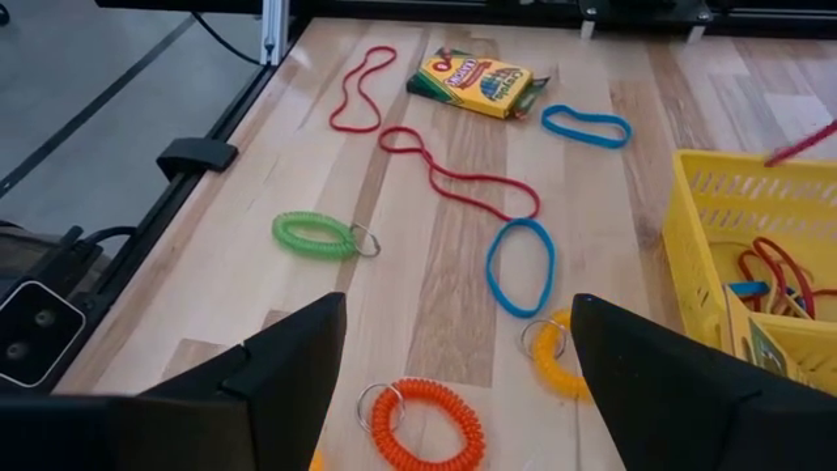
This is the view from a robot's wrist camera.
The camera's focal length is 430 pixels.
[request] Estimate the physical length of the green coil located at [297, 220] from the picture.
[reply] Roughly 5.6 cm at its longest.
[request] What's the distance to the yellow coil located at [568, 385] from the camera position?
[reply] Roughly 21.5 cm.
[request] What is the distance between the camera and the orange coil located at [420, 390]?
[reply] 21.6 cm, roughly.
